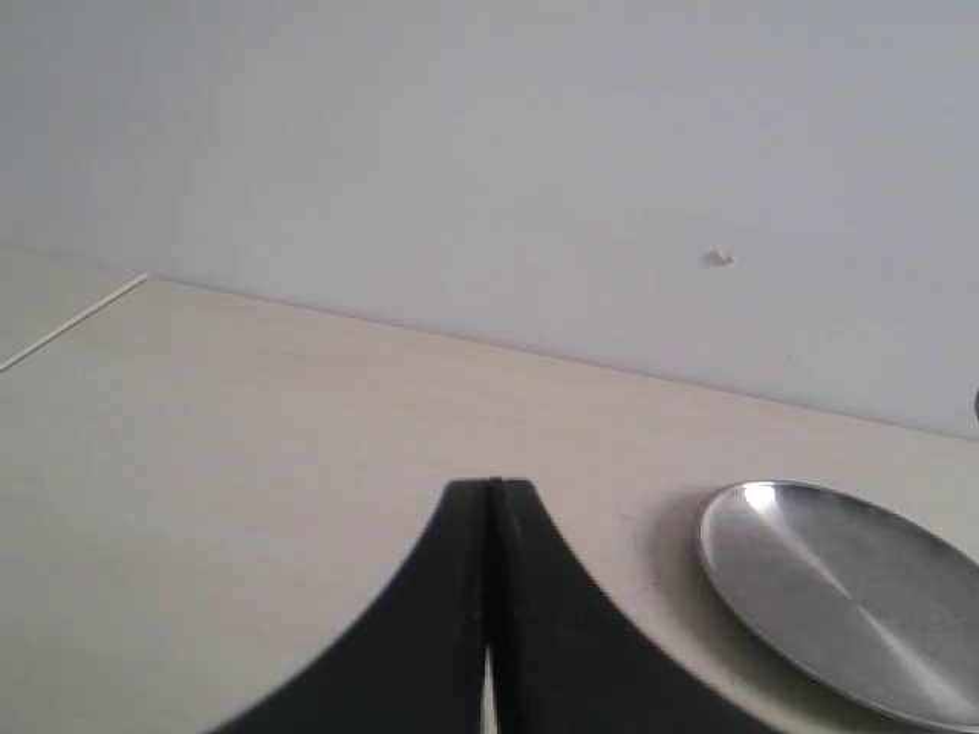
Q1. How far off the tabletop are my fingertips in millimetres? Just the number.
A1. 220

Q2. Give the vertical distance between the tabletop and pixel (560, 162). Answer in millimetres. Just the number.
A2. 183

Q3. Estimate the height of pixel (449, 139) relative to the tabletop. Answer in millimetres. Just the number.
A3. 184

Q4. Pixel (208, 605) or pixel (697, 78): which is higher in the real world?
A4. pixel (697, 78)

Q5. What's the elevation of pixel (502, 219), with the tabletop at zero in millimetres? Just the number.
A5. 124

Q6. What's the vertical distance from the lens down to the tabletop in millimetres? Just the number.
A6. 296

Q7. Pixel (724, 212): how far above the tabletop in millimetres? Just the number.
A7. 167

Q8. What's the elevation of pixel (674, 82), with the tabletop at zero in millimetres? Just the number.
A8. 261

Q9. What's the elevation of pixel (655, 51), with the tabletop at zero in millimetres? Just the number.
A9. 280

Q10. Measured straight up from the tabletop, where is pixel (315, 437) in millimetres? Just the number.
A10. 0

